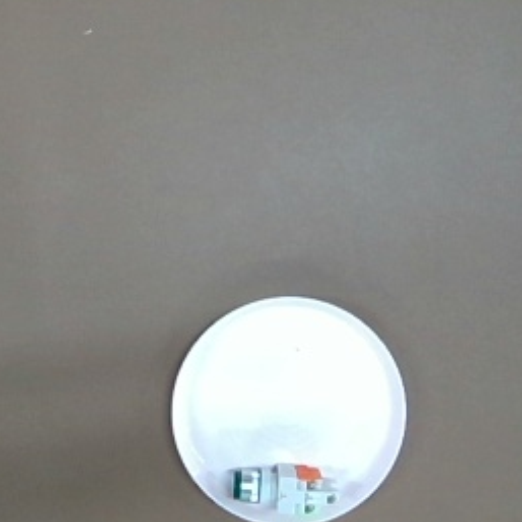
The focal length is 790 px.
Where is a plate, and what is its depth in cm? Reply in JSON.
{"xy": [289, 380], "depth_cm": 63.4}
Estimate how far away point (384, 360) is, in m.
0.622
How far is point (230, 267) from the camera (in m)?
0.633
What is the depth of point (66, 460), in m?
0.649
